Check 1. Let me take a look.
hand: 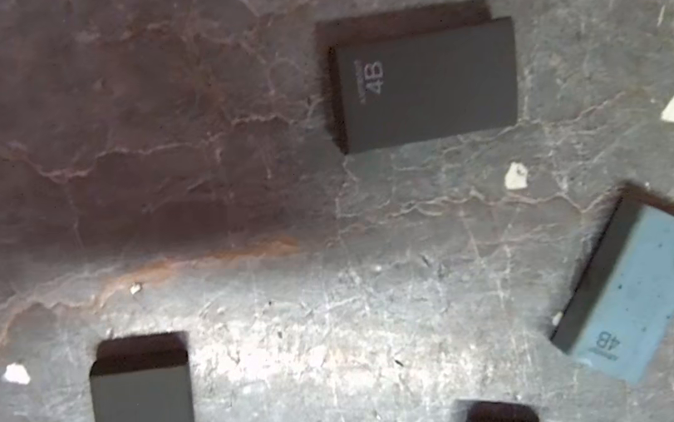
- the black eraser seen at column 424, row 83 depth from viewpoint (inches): 5.5
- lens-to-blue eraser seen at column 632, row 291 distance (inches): 6.5
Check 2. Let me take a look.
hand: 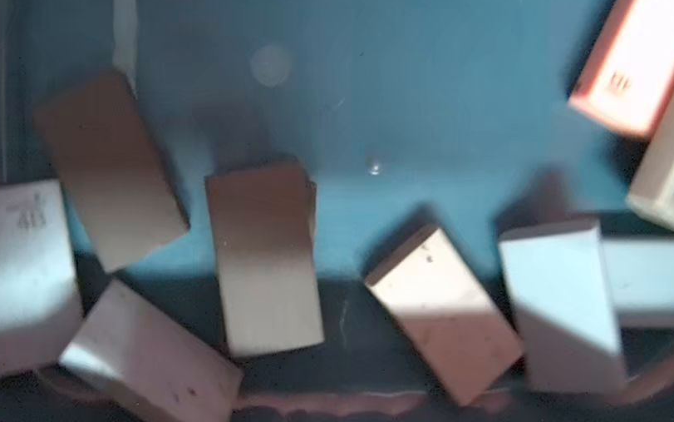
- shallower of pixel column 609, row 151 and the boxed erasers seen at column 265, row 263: boxed erasers seen at column 265, row 263
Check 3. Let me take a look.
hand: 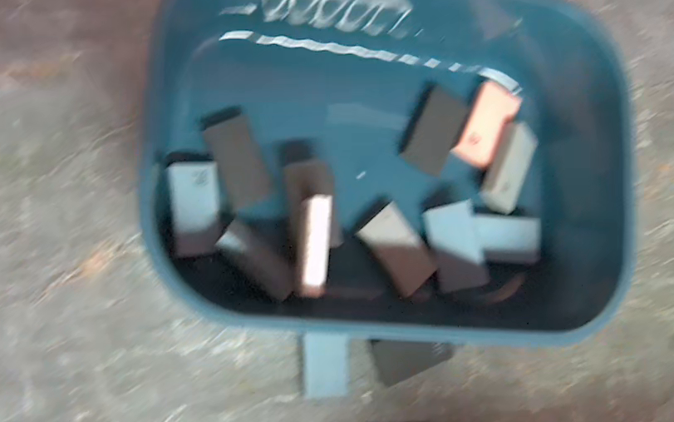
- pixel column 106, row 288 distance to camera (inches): 10.9
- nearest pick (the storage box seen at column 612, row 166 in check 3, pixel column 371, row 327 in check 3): pixel column 371, row 327 in check 3
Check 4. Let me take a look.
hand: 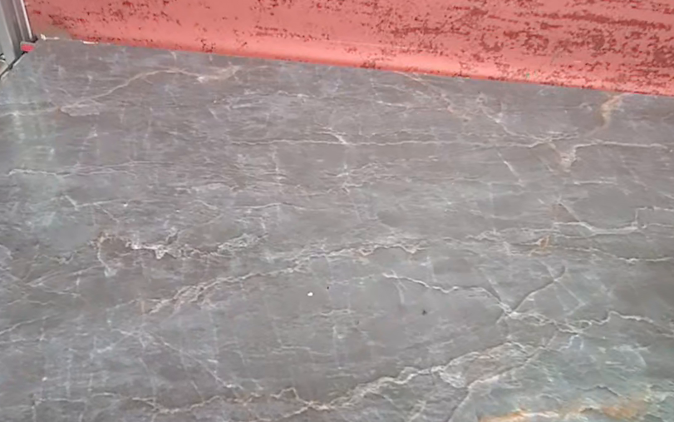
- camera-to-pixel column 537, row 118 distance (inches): 15.5
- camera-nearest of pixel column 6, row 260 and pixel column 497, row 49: pixel column 6, row 260
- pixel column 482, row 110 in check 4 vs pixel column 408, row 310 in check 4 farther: pixel column 482, row 110 in check 4
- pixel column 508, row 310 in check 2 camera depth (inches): 6.9
